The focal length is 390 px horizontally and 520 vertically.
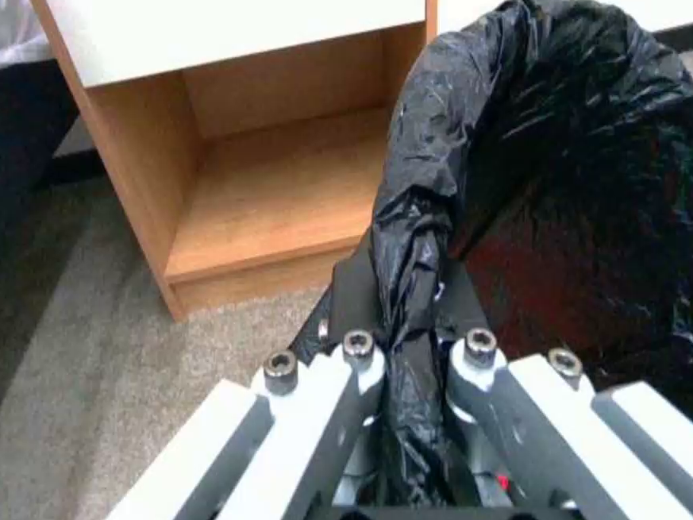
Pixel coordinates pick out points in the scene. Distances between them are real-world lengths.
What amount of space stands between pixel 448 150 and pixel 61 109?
612 millimetres

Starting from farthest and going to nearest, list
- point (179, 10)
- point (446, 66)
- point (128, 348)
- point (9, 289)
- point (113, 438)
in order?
point (9, 289), point (128, 348), point (113, 438), point (179, 10), point (446, 66)

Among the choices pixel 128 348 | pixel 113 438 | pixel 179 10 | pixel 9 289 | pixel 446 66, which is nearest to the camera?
pixel 446 66

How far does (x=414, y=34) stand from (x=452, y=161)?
0.391 meters

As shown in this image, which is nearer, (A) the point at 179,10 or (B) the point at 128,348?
(A) the point at 179,10

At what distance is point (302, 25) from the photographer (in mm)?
401

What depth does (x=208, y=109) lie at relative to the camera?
76.9 centimetres

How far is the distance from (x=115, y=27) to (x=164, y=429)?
350 millimetres

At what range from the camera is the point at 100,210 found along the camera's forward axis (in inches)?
31.45

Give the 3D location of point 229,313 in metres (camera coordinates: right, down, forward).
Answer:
(-0.176, 0.061, 0.596)

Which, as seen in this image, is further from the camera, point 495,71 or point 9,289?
point 9,289

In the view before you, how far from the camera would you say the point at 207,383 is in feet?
1.724

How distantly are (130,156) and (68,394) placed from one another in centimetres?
26.4

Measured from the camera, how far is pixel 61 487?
46.5 cm

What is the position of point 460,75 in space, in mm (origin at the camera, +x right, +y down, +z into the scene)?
(44, -53, 146)

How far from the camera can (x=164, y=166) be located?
23.46 inches

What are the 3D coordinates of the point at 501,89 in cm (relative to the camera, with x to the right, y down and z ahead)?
(6.6, -5.4, 16.1)

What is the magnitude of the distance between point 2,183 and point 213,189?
284mm

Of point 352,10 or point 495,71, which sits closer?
point 495,71

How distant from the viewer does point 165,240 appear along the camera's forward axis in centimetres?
57.3

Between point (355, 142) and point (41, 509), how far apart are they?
585mm

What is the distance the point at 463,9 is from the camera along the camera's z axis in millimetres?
800

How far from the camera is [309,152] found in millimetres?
714
